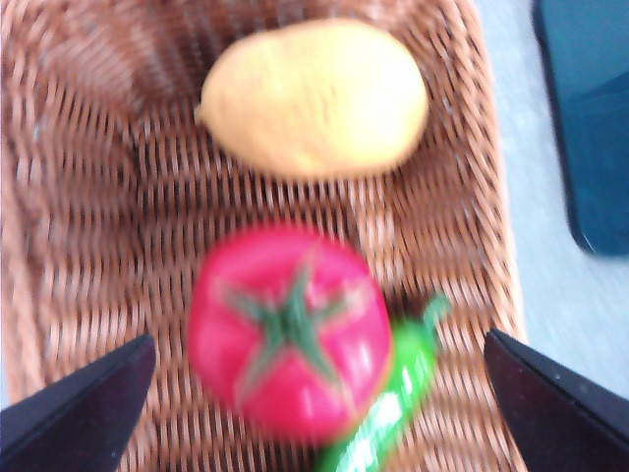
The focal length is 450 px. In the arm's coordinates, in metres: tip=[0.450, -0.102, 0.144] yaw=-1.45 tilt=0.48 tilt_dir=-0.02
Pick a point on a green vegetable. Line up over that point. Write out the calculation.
Green vegetable: at (364, 451)
Going straight down, the gripper lands at: (317, 332)
Offset right in the picture ≈ 0.024 m
Offset up in the picture ≈ -0.056 m
Picture right, in the arm's axes = (cos(yaw), sin(yaw)) = (cos(-1.45), sin(-1.45)) = (0.121, -0.993)
Picture up, in the arm's axes = (-sin(yaw), cos(yaw)) = (0.993, 0.121)
Move = offset right * picture right + offset up * picture up = 0.024 * (0.121, -0.993) + (-0.056) * (0.993, 0.121) = (-0.053, -0.031) m
New position = tip + move = (0.450, -0.102) + (-0.053, -0.031) = (0.397, -0.133) m
Distance to move = sqrt((-0.053)^2 + (-0.031)^2) = 0.061 m
Lined up before moving (within 0.02 m)? 0.061 >= 0.02, so no
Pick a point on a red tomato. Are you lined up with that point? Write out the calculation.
Red tomato: at (289, 329)
Going straight down, the gripper lands at: (317, 332)
Offset right in the picture ≈ -0.009 m
Offset up in the picture ≈ 0.001 m
Picture right, in the arm's axes = (cos(yaw), sin(yaw)) = (cos(-1.45), sin(-1.45)) = (0.121, -0.993)
Picture up, in the arm's axes = (-sin(yaw), cos(yaw)) = (0.993, 0.121)
Move = offset right * picture right + offset up * picture up = -0.009 * (0.121, -0.993) + 0.001 * (0.993, 0.121) = (0.000, 0.009) m
New position = tip + move = (0.450, -0.102) + (0.000, 0.009) = (0.450, -0.093) m
Distance to move = sqrt(0.000^2 + 0.009^2) = 0.009 m
Lined up (within 0.02 m)? 0.009 < 0.02, so yes
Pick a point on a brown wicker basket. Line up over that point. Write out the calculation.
Brown wicker basket: at (121, 191)
Going straight down, the gripper lands at: (317, 332)
Offset right in the picture ≈ -0.089 m
Offset up in the picture ≈ 0.061 m
Picture right, in the arm's axes = (cos(yaw), sin(yaw)) = (cos(-1.45), sin(-1.45)) = (0.121, -0.993)
Picture up, in the arm's axes = (-sin(yaw), cos(yaw)) = (0.993, 0.121)
Move = offset right * picture right + offset up * picture up = -0.089 * (0.121, -0.993) + 0.061 * (0.993, 0.121) = (0.050, 0.096) m
New position = tip + move = (0.450, -0.102) + (0.050, 0.096) = (0.500, -0.006) m
Distance to move = sqrt(0.050^2 + 0.096^2) = 0.108 m
Lined up before moving (within 0.02 m)? 0.108 >= 0.02, so no
